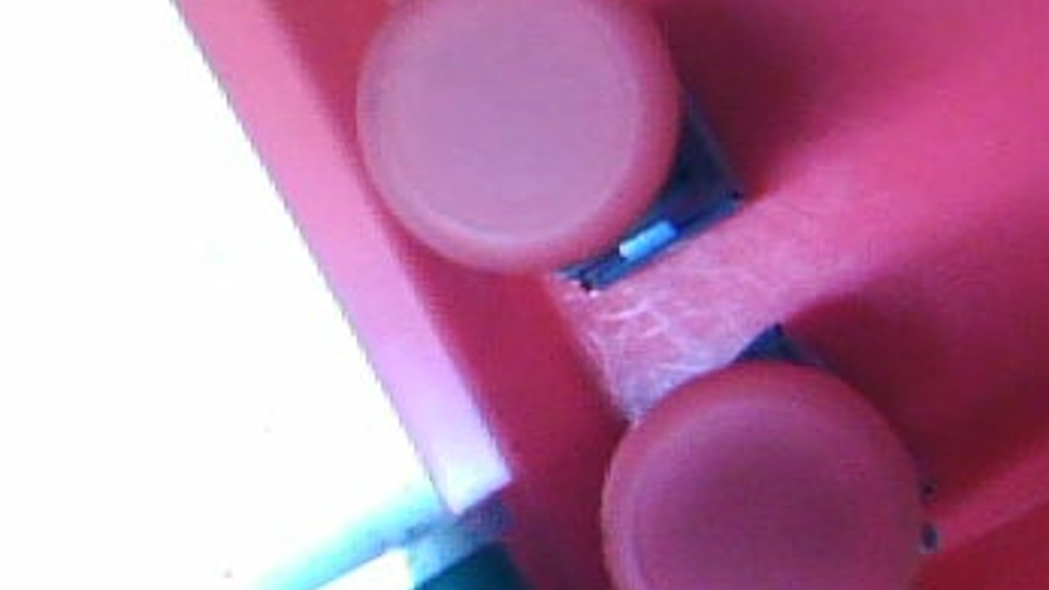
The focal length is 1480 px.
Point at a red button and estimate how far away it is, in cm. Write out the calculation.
Pixel: (518, 80)
Edges: (358, 111), (678, 111)
Apparent span = 678 - 358 = 320 px
True span ≈ 3.8 cm
Distance = focal length * true span / apparent span = 1480 * 3.8 / 320 = 17.6 cm
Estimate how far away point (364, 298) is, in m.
0.22
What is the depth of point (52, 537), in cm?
26.4
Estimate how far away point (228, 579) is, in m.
0.26
